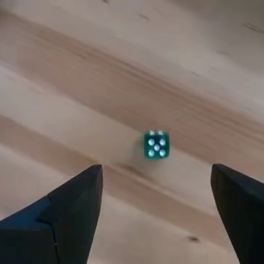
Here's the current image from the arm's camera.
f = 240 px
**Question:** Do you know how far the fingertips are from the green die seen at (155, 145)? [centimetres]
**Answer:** about 3.6 centimeters

